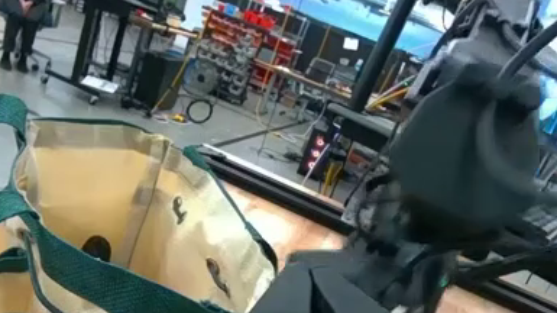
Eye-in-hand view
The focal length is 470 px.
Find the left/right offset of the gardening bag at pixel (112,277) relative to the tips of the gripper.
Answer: Left: 0.067 meters.
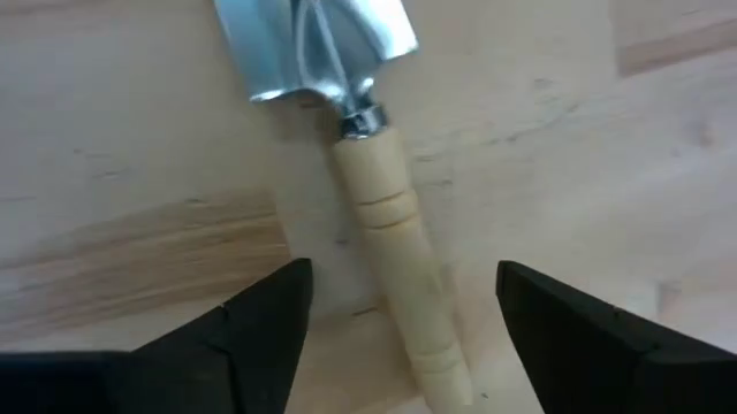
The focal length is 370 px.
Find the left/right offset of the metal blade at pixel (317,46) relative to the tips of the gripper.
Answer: Left: 0.025 meters.
